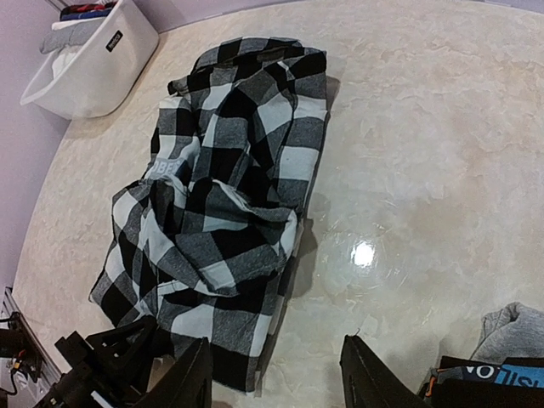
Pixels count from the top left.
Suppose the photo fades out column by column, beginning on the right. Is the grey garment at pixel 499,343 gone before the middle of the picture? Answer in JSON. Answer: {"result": "yes"}
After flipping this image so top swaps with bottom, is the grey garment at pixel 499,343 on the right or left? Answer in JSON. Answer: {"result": "right"}
